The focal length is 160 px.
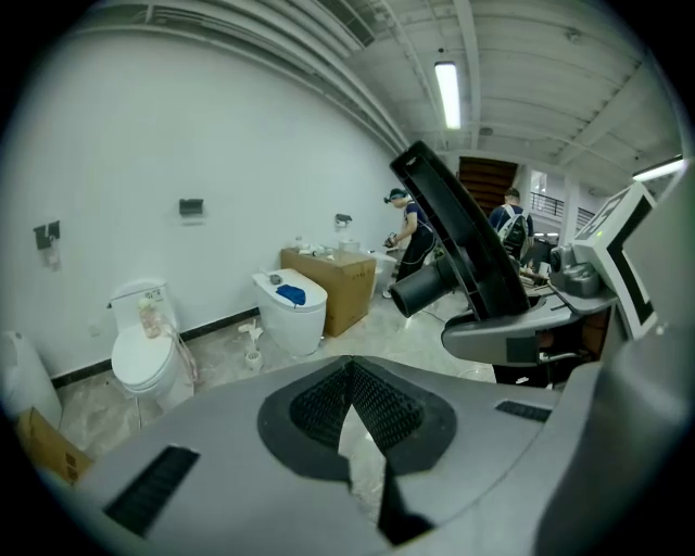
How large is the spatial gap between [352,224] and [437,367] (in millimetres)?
2098

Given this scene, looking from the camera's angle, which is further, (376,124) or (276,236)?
(376,124)

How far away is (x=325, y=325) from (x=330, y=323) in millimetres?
77

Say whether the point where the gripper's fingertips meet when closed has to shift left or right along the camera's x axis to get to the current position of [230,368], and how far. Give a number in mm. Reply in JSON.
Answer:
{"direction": "left", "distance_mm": 824}

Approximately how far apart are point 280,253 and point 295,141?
1.147 m

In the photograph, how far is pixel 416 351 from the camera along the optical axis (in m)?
1.255

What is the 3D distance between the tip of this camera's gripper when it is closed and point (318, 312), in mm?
951

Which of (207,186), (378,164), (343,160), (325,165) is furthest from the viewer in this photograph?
(378,164)

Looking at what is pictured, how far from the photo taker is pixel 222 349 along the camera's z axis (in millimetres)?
1024

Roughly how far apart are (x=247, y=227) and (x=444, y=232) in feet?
4.968

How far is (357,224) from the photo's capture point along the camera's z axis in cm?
252.6

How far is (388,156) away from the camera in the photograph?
9.026 ft

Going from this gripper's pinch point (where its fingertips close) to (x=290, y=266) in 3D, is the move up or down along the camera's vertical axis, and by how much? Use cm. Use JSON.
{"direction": "up", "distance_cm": 13.9}

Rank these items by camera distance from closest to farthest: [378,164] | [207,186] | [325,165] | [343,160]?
[207,186] < [325,165] < [343,160] < [378,164]

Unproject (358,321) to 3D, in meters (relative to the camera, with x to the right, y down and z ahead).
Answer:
(0.093, 0.475, 1.628)

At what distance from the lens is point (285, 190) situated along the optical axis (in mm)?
1418

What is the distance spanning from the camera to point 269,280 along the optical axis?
3.867 feet

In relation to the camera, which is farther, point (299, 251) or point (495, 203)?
point (495, 203)

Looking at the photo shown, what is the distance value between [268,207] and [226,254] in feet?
1.827

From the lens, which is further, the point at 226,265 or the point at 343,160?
the point at 343,160

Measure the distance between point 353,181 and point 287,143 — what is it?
3.676ft

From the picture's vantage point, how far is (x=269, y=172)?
4.056 ft

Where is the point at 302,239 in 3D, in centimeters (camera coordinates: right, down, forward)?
(-48.6, -37.1, 162.5)

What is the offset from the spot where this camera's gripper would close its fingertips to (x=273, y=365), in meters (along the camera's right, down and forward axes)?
(-0.542, 0.576, 0.888)

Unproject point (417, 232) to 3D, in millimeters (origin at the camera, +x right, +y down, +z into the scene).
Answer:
(724, -455, 1648)

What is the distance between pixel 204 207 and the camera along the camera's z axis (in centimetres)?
92.4

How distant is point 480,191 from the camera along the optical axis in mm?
2899
